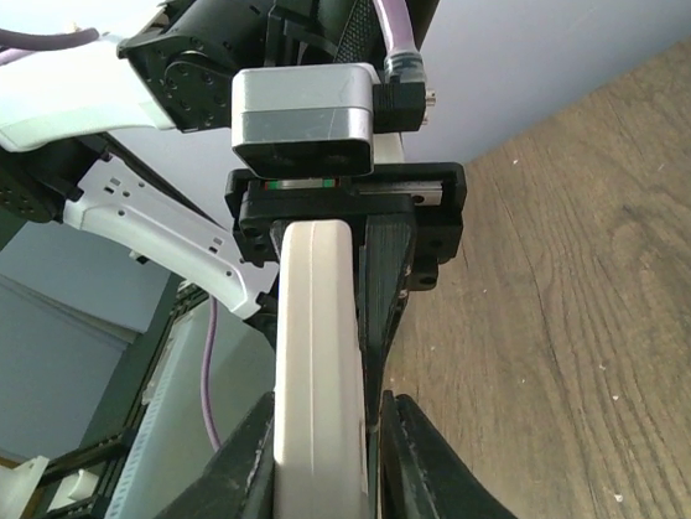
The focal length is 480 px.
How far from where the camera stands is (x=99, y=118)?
0.308 metres

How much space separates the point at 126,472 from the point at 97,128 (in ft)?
2.085

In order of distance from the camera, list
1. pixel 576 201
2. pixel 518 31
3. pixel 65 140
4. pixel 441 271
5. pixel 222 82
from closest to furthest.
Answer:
1. pixel 222 82
2. pixel 65 140
3. pixel 576 201
4. pixel 441 271
5. pixel 518 31

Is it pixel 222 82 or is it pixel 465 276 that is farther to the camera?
pixel 465 276

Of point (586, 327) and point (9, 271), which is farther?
point (9, 271)

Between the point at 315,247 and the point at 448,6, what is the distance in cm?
59.7

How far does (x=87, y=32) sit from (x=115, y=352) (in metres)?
3.551

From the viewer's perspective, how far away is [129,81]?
0.892ft

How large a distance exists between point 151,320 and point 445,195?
365.7 cm

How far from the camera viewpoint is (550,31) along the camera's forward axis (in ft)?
1.961

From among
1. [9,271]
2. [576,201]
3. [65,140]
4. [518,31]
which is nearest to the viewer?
[65,140]

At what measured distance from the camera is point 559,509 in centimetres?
33.6

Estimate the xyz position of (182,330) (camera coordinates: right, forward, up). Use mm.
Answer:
(-326, 961, -141)

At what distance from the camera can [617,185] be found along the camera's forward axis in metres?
0.471

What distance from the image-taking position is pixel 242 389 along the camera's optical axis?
2.245 ft

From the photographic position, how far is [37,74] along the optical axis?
0.995ft

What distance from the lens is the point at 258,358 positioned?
0.705 meters

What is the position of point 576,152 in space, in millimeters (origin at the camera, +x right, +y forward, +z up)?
(256, 534, 118)

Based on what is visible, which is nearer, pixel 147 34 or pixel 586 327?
pixel 147 34

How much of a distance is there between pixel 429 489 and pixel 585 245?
0.450 m

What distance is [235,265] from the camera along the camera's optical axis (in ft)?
1.507

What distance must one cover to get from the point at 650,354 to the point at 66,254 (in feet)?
11.738

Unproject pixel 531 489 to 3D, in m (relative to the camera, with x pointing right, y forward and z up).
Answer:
(0.136, 0.355, -0.168)
